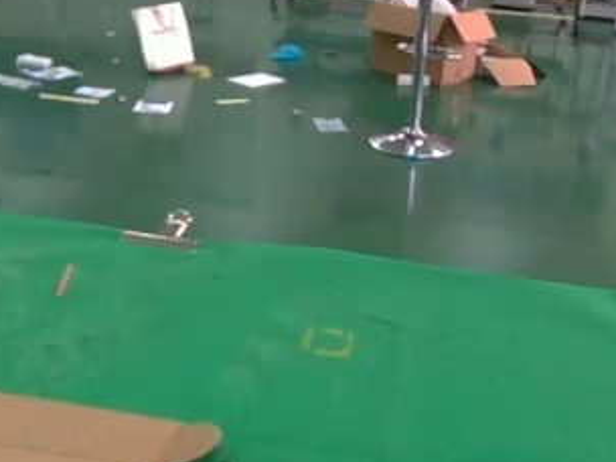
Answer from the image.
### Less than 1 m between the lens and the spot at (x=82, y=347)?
Yes

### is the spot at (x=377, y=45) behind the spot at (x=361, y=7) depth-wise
No

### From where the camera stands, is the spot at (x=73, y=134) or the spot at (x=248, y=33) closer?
The spot at (x=73, y=134) is the nearer one.

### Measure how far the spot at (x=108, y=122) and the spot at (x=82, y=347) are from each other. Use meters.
Around 2.83 m.

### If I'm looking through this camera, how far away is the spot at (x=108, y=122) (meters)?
Looks like 3.34 m.

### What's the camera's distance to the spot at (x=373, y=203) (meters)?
2.77 m.

